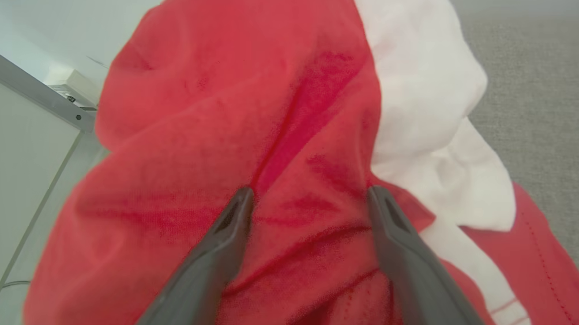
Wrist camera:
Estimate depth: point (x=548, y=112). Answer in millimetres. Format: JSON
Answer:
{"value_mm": 150}
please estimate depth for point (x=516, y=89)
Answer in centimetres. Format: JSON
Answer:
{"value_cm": 16.3}
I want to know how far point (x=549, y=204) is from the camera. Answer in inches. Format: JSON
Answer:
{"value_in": 4.9}
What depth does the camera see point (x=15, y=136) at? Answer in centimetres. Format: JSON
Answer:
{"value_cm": 59.6}
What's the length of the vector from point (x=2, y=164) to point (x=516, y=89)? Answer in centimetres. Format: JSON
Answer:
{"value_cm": 83.8}
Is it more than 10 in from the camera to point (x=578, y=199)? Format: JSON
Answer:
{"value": false}
